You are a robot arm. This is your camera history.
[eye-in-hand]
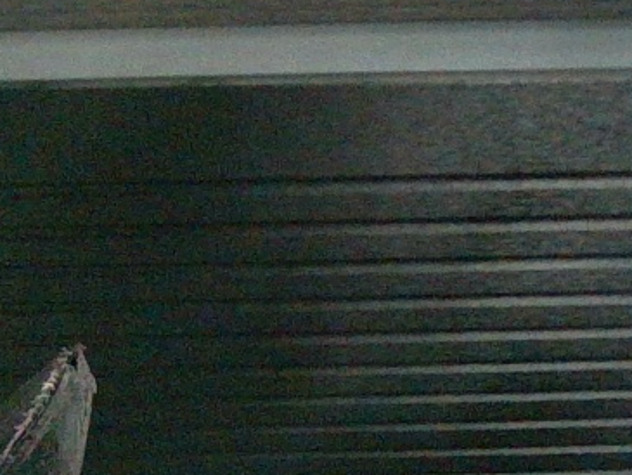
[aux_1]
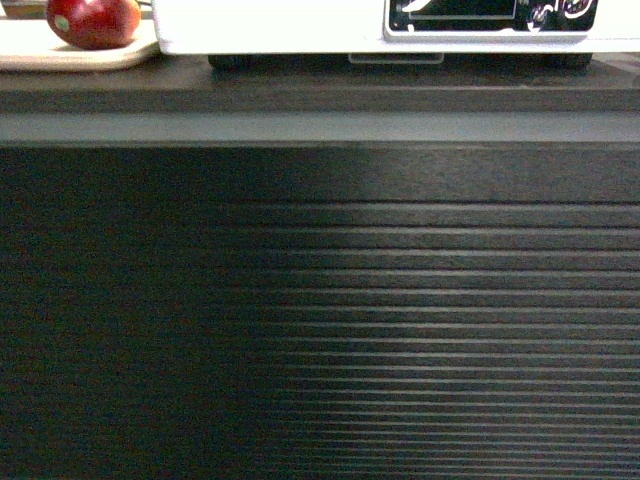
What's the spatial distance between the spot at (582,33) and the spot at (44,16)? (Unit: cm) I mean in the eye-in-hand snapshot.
21.5 cm
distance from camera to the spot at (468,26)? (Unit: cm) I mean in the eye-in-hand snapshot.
27.3 cm
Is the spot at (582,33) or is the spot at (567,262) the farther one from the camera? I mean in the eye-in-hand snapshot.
the spot at (567,262)
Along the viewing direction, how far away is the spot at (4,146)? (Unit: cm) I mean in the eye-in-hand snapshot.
29.8 cm
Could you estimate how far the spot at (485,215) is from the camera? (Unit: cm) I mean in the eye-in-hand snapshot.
31.2 cm
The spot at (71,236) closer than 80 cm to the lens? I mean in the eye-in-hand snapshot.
yes
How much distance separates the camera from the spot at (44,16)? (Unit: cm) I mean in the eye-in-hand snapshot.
27.4 cm
